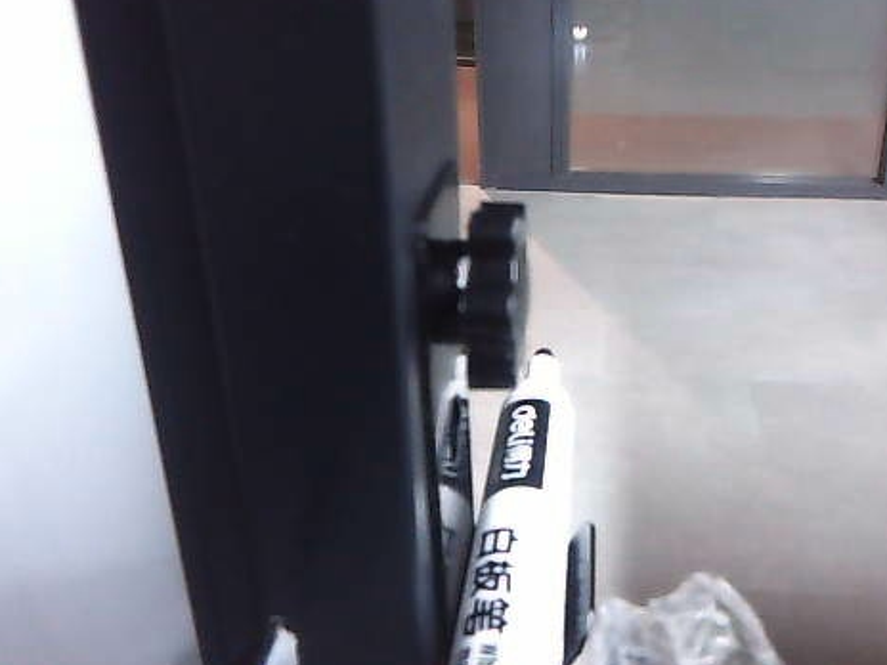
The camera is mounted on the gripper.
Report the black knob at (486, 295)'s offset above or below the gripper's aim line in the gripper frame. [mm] Up: 33 mm.
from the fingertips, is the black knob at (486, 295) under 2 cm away No
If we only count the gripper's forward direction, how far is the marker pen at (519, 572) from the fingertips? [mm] Approximately 17 mm.
